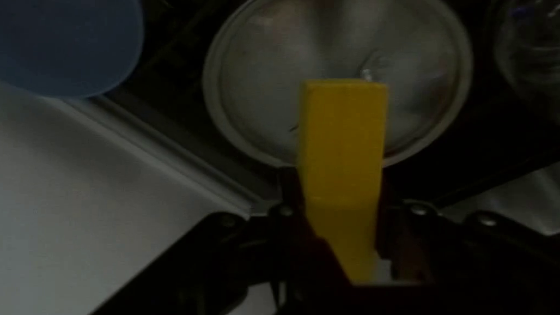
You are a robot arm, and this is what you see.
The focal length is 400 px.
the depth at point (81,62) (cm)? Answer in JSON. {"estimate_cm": 34.6}
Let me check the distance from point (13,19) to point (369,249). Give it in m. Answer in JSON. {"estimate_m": 0.354}
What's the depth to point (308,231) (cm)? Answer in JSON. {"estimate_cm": 11.4}
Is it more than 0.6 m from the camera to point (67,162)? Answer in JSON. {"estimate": false}
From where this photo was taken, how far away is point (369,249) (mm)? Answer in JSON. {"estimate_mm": 154}
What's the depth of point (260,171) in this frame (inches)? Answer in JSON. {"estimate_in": 21.1}
